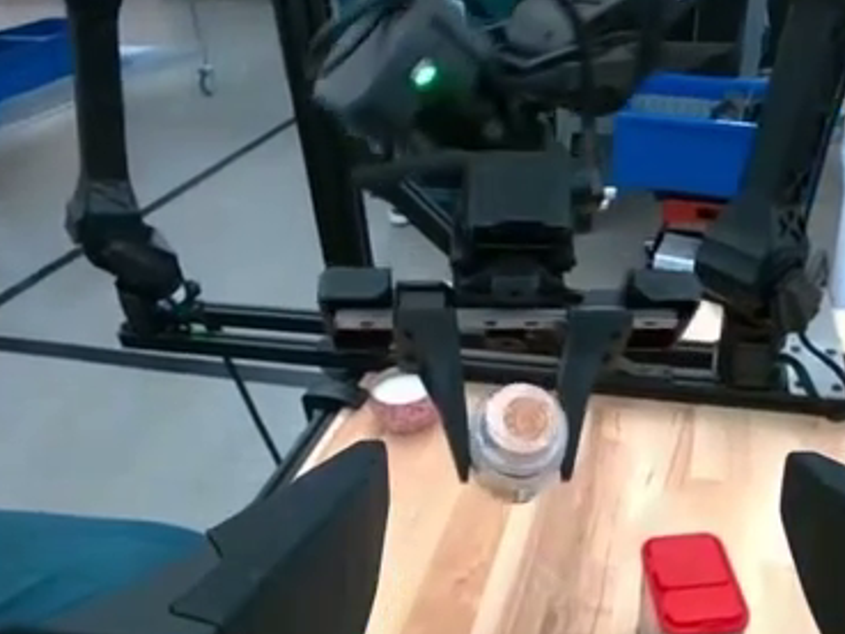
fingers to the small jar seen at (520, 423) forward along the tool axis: 0.178 metres
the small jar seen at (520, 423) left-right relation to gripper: Left
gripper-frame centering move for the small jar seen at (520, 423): Left by 0.011 metres, down by 0.078 metres
